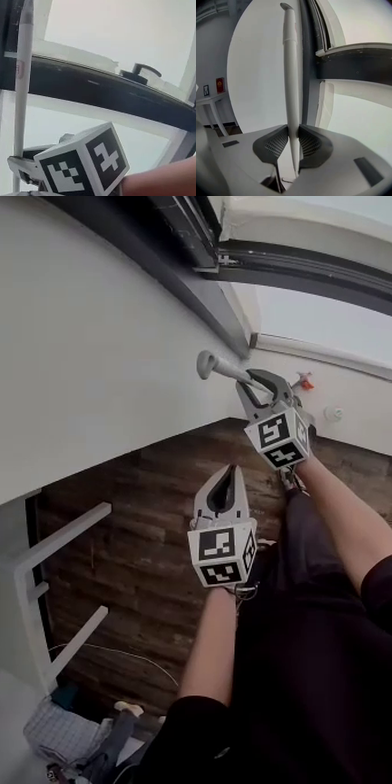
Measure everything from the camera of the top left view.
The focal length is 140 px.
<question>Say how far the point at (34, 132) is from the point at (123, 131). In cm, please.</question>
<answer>~36.5 cm</answer>
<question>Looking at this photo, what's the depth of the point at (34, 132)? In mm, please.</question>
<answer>~444 mm</answer>
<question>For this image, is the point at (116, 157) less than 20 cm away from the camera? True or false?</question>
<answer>true</answer>
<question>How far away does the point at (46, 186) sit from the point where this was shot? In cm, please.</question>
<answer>~12.4 cm</answer>
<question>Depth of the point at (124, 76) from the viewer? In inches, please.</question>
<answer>~20.0 in</answer>
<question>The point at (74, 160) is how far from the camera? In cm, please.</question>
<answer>~11.3 cm</answer>
